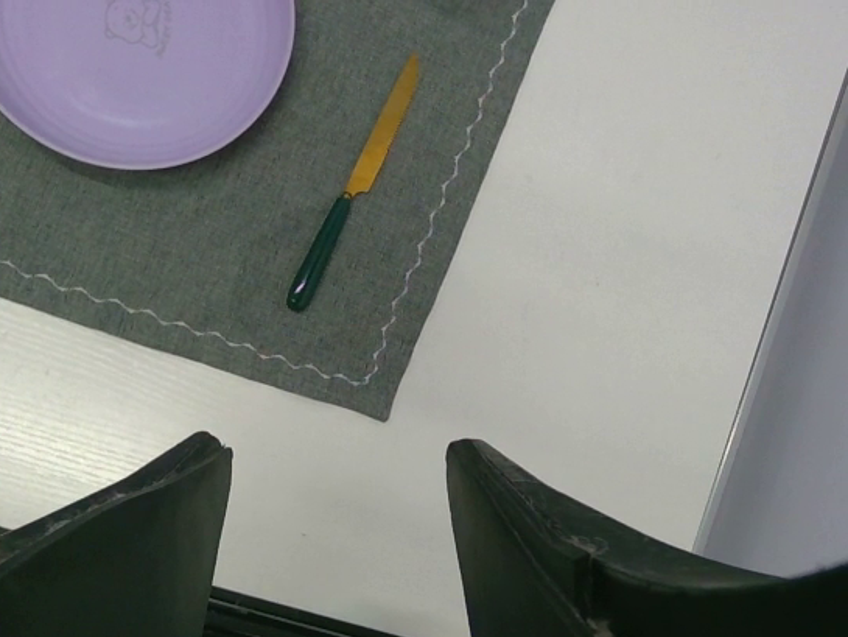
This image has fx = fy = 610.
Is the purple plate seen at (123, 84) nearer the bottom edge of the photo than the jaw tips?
No

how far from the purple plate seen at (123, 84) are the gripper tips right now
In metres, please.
0.336

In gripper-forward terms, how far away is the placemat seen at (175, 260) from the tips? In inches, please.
8.9

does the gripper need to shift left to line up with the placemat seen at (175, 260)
Yes

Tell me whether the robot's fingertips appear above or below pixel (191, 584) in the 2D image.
Above

